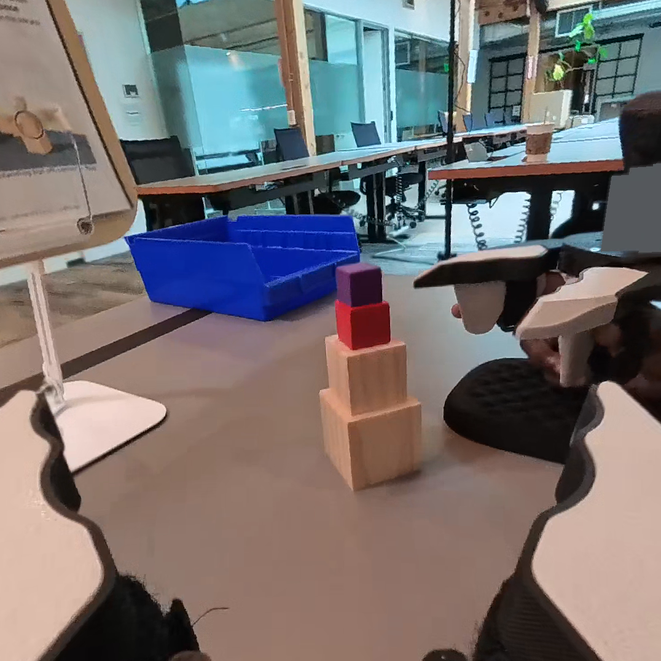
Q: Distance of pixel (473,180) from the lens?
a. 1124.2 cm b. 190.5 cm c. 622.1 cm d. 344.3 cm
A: b
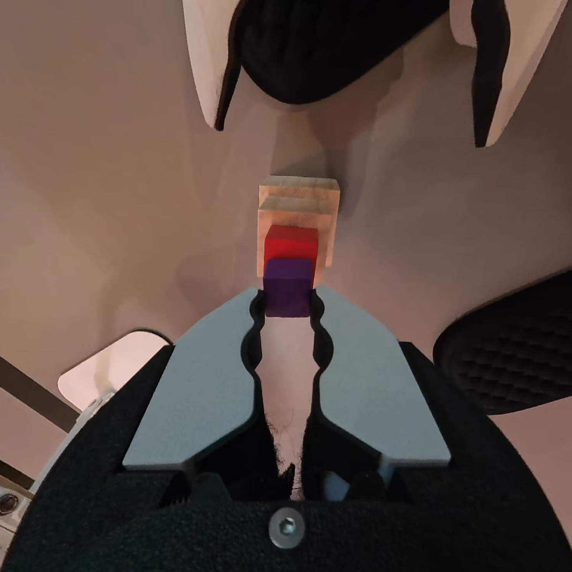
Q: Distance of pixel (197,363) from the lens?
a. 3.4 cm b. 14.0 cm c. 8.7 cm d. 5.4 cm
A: c
